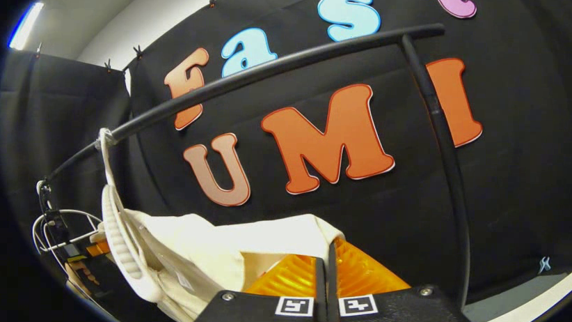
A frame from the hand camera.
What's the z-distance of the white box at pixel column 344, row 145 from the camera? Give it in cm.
I can't spot any white box.
Report the depth value at the black clothes rail at pixel column 291, row 64. Give it in cm.
21.0cm.
